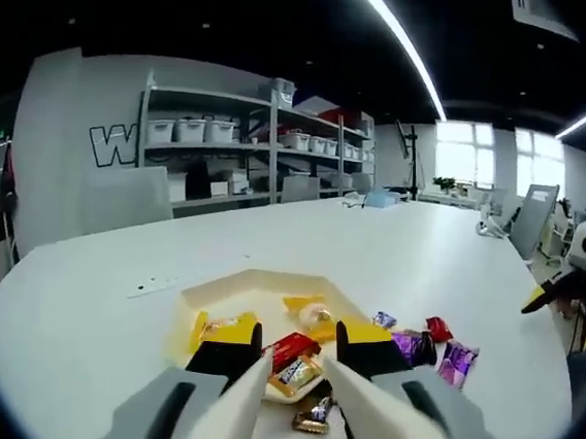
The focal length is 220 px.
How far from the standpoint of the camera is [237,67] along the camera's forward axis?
2.44 metres

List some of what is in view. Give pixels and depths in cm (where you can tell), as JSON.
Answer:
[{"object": "cream container", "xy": [256, 285], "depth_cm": 29.4}, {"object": "white table", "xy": [395, 257], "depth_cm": 43.1}, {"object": "gold-brown candy", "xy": [313, 415]}]

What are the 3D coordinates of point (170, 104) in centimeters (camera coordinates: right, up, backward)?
(-128.0, 121.2, -178.6)

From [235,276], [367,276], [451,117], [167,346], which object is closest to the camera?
[167,346]

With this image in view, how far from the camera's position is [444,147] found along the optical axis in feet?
13.83

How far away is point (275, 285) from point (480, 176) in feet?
18.69

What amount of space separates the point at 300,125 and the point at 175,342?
3.37 m

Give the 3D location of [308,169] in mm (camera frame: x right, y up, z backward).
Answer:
(274, 866, -3695)

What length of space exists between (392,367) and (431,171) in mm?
5747

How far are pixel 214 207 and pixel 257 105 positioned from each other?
4.500 feet

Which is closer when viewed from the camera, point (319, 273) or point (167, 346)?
point (167, 346)

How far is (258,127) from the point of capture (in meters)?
2.88

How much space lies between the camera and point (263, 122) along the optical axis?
2.87 meters

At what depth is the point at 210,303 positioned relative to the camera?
0.25 m

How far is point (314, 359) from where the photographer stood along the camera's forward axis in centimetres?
16.7

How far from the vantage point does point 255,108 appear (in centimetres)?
237.5

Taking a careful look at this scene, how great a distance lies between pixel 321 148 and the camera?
3073 mm

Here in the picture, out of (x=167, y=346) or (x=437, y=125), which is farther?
(x=437, y=125)
